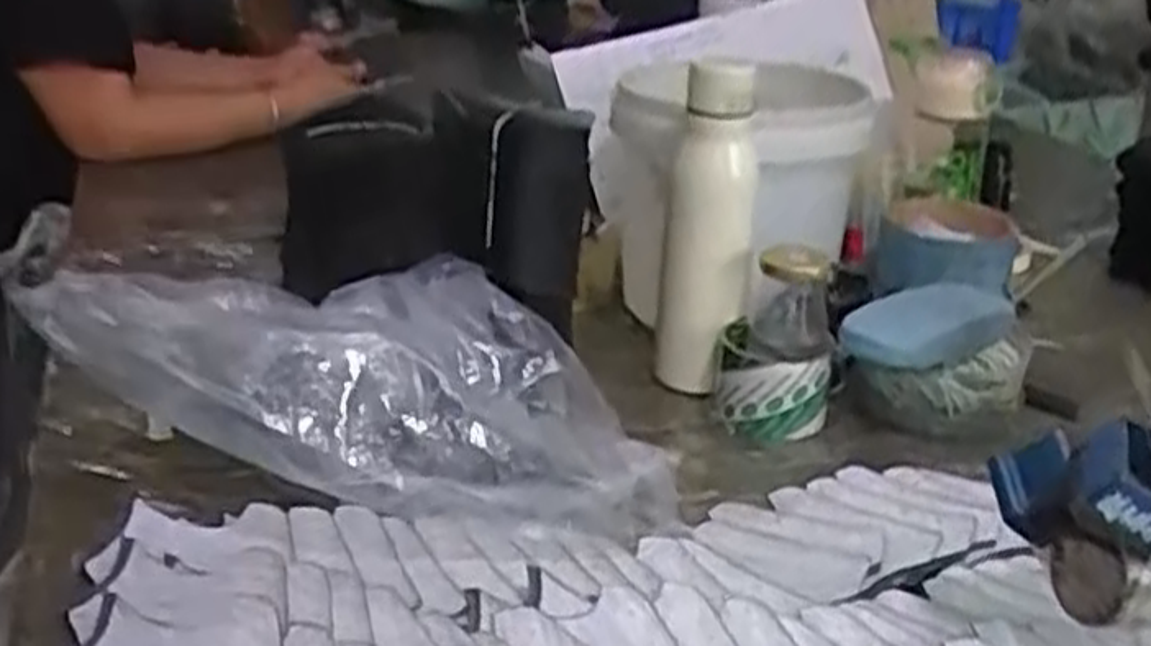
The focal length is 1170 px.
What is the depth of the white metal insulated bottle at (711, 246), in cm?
85.0
